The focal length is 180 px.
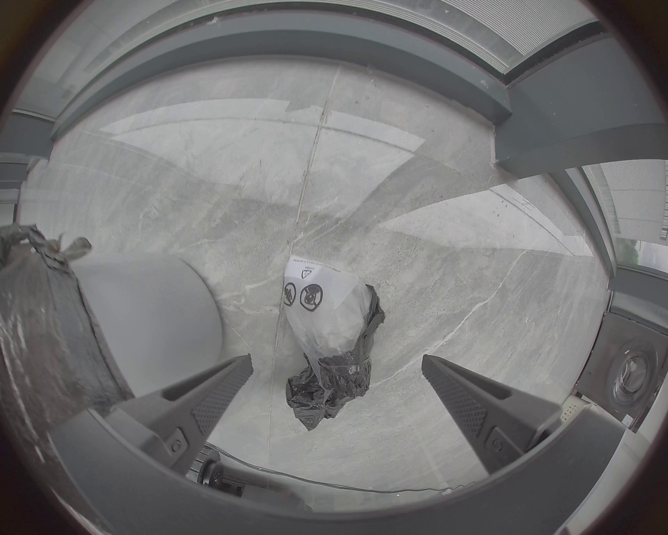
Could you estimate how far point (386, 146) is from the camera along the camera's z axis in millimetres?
157

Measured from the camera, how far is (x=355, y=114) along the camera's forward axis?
15.5 centimetres

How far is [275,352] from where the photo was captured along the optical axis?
0.612ft

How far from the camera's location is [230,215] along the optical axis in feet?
0.566

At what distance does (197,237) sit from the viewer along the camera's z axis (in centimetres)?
17.4

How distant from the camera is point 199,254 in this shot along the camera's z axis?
17.3 cm

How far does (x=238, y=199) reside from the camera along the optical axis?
0.170m

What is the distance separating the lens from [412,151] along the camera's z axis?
6.24 inches

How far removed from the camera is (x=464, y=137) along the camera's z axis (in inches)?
7.13
